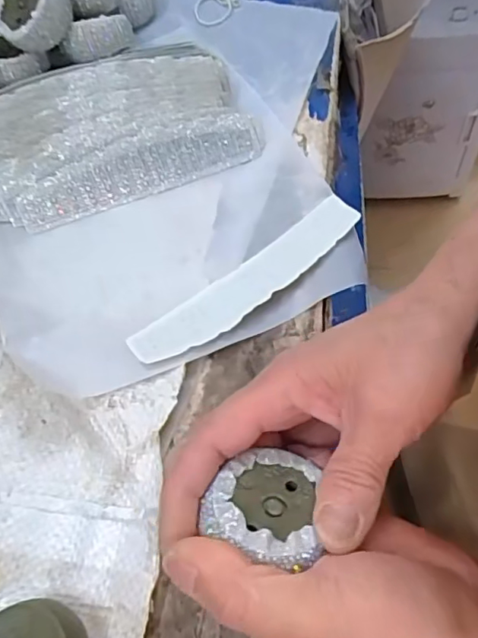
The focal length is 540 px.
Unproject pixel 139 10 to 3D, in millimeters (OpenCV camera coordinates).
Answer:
(-75, -242, 448)

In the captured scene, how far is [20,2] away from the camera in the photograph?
15.73 inches

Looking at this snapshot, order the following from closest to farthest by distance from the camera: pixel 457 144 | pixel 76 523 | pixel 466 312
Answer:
pixel 466 312 < pixel 76 523 < pixel 457 144

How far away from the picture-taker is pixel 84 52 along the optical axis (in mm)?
416

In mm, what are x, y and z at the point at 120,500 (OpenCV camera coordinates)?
(-58, 91, 276)

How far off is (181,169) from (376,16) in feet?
1.388

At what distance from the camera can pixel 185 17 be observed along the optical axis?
45.8 centimetres

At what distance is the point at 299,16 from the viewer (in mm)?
454

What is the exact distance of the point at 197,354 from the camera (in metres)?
0.306

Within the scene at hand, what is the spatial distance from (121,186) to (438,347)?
0.249m

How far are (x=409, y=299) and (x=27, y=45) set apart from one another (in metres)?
0.339

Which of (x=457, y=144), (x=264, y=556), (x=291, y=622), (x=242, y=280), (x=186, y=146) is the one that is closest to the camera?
(x=291, y=622)

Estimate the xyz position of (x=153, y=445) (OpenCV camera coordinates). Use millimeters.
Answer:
(-41, 64, 279)

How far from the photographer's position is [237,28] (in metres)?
0.451

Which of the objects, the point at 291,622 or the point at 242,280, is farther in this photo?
the point at 242,280

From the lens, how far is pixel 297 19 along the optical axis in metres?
0.452

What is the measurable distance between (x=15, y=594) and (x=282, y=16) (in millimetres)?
446

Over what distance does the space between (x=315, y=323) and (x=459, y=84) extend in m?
0.780

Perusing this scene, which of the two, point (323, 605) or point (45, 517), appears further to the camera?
point (45, 517)

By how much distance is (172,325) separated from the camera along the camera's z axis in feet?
1.043

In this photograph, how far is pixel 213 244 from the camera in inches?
13.81

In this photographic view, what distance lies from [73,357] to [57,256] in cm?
8.4

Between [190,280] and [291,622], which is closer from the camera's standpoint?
[291,622]
